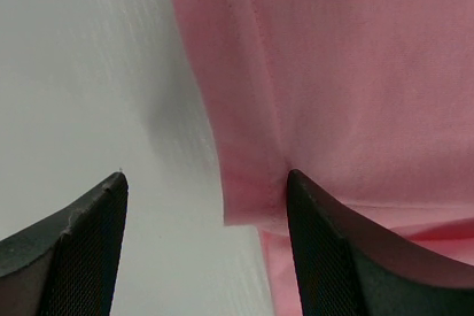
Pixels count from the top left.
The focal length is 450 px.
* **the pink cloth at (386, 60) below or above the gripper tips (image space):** above
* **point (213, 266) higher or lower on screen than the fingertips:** lower
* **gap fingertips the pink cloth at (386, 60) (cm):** 6.8
